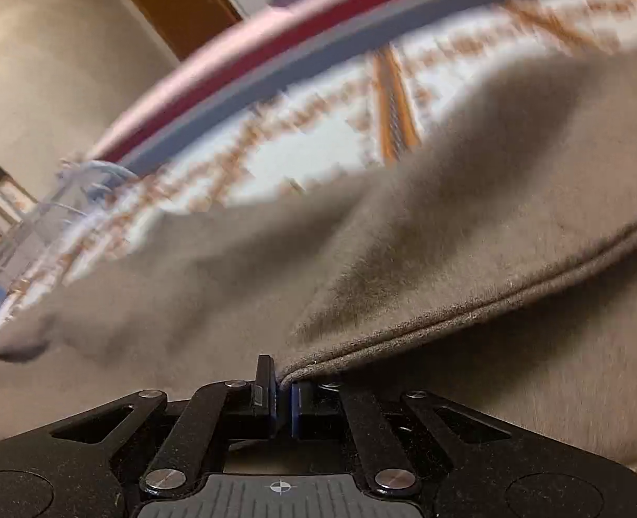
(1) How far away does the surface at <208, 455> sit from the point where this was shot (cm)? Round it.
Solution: 6 centimetres
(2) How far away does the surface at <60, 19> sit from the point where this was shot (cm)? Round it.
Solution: 264 centimetres
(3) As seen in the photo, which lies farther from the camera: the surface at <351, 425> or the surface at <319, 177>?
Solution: the surface at <319, 177>
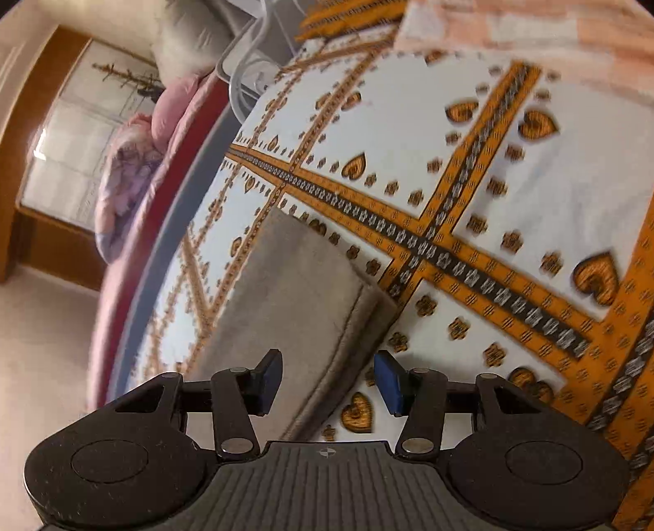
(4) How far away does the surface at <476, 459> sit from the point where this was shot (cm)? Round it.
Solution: 5 centimetres
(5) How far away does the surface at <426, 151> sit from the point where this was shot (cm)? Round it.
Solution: 20 centimetres
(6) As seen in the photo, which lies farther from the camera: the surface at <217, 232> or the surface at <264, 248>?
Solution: the surface at <217, 232>
